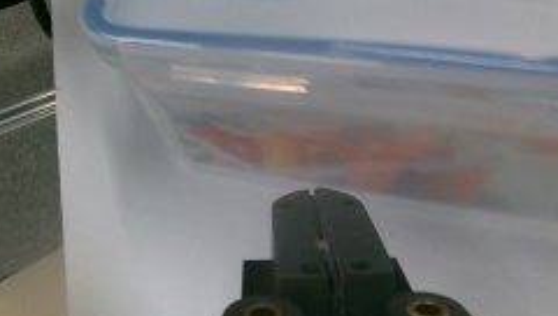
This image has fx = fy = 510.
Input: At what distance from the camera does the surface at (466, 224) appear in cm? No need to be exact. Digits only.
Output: 16
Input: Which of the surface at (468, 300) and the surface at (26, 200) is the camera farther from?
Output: surface at (26, 200)
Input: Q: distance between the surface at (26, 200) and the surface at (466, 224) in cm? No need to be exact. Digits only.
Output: 119
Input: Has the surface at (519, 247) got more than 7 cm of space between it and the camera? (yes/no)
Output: Yes.
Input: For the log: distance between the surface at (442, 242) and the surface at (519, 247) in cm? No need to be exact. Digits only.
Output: 2
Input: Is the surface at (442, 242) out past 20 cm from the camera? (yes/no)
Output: No.
